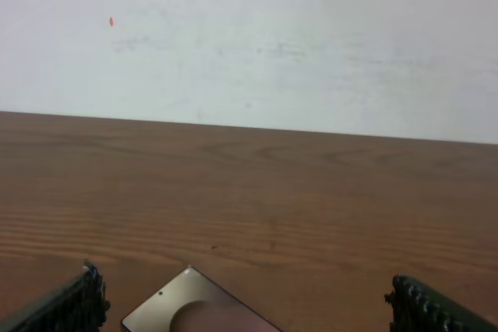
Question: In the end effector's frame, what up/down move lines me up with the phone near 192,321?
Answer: Shift 14.3 cm down.

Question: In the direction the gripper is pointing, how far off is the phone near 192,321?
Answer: The phone near 192,321 is 10.9 cm ahead.

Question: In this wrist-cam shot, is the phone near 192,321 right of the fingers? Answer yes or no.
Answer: No

